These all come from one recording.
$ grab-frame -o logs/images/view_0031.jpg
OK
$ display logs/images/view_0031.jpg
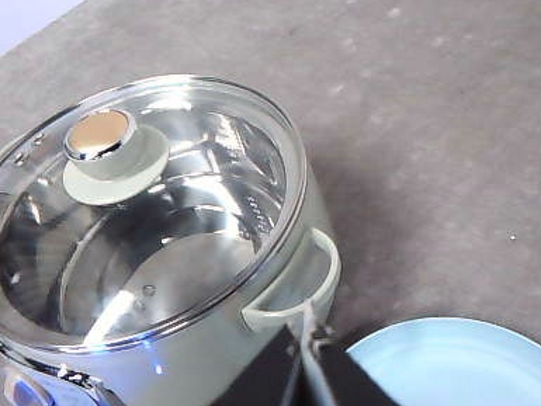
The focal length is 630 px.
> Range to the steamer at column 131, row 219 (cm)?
Relative to the camera, the steamer at column 131, row 219 sits at a depth of 53.5 cm.
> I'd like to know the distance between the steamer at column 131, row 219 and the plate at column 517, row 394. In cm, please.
Taking depth into account, the steamer at column 131, row 219 and the plate at column 517, row 394 are 32.6 cm apart.
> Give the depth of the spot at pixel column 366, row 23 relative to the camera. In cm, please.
The spot at pixel column 366, row 23 is at a depth of 73.4 cm.
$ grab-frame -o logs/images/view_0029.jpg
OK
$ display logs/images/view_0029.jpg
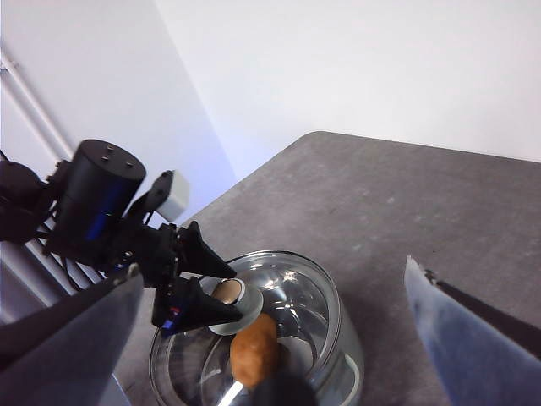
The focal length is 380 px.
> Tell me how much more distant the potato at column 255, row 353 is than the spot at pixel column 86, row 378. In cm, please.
The offset in depth of the potato at column 255, row 353 relative to the spot at pixel column 86, row 378 is 36.1 cm.
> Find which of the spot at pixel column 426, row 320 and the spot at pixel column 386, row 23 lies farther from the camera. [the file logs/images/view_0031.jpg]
Ranking the spot at pixel column 426, row 320 and the spot at pixel column 386, row 23 by depth, the farther comes out as the spot at pixel column 386, row 23.
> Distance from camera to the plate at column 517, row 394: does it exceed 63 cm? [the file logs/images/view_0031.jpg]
No.
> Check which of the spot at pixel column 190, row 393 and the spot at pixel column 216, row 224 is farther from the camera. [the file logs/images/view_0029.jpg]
Between the spot at pixel column 190, row 393 and the spot at pixel column 216, row 224, the greater distance from the camera belongs to the spot at pixel column 216, row 224.
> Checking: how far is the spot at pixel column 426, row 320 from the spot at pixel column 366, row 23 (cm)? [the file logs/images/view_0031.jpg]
The 3D distance between the spot at pixel column 426, row 320 and the spot at pixel column 366, row 23 comes to 41.3 cm.
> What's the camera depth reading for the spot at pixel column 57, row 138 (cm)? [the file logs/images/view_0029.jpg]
The distance from the camera to the spot at pixel column 57, row 138 comes out to 125.7 cm.
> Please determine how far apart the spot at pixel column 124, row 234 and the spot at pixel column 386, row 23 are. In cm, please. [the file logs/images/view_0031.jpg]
The direct distance between the spot at pixel column 124, row 234 and the spot at pixel column 386, row 23 works out to 39.3 cm.
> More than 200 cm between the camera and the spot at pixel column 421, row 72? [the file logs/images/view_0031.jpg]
No.
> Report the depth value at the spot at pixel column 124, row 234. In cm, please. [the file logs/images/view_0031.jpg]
Seen from the camera, the spot at pixel column 124, row 234 lies at a depth of 53.4 cm.
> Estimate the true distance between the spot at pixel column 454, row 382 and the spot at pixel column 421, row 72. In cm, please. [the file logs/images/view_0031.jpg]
The direct distance between the spot at pixel column 454, row 382 and the spot at pixel column 421, row 72 works out to 34.6 cm.
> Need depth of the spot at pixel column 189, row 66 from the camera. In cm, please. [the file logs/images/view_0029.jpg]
The z-distance from the camera to the spot at pixel column 189, row 66 is 147.6 cm.
